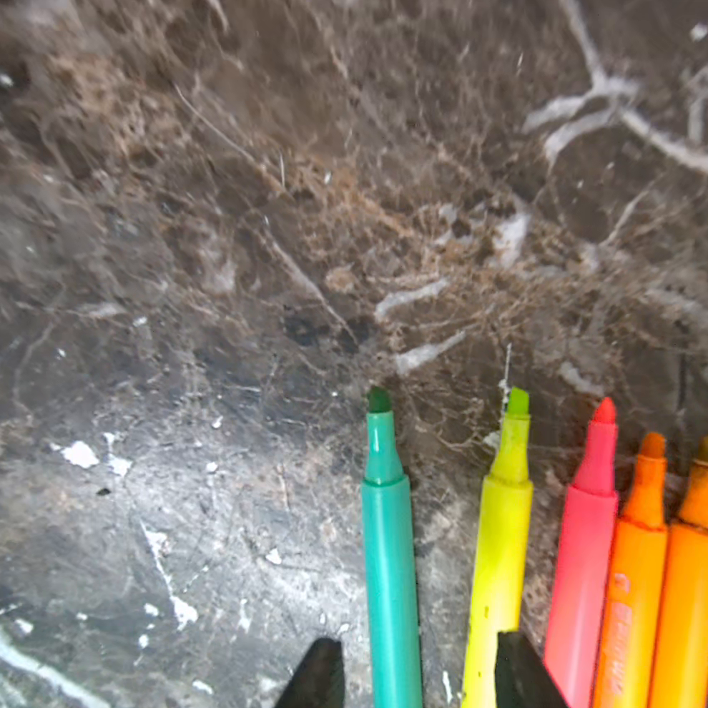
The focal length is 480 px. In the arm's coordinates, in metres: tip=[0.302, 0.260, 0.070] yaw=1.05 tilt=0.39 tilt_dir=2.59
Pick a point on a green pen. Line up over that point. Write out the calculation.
Green pen: at (392, 593)
Going straight down, the gripper lands at: (419, 554)
Error right in the image ≈ -0.008 m
Error up in the image ≈ -0.009 m
Image right, in the arm's axes = (cos(yaw), sin(yaw)) = (cos(1.05), sin(1.05)) = (0.498, 0.867)
Image up, in the arm's axes = (-sin(yaw), cos(yaw)) = (-0.867, 0.498)
Move = error right × image right + error up × image up = -0.008 × (0.498, 0.867) + (-0.009) × (-0.867, 0.498) = (0.004, -0.011) m
New position = tip + move = (0.302, 0.260) + (0.004, -0.011) = (0.306, 0.249) m
Length of the move = √(0.004² + (-0.011)²) = 0.012 m
Lined up before moving (within 0.02 m)? 0.012 < 0.02, so yes
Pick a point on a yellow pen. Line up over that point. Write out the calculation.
Yellow pen: at (497, 580)
Going straight down, the gripper lands at: (419, 554)
Error right in the image ≈ 0.023 m
Error up in the image ≈ -0.006 m
Image right, in the arm's axes = (cos(yaw), sin(yaw)) = (cos(1.05), sin(1.05)) = (0.498, 0.867)
Image up, in the arm's axes = (-sin(yaw), cos(yaw)) = (-0.867, 0.498)
Move = error right × image right + error up × image up = 0.023 × (0.498, 0.867) + (-0.006) × (-0.867, 0.498) = (0.017, 0.017) m
New position = tip + move = (0.302, 0.260) + (0.017, 0.017) = (0.319, 0.277) m
Length of the move = √(0.017² + 0.017²) = 0.024 m
Lined up before moving (within 0.02 m)? 0.024 ≥ 0.02, so no
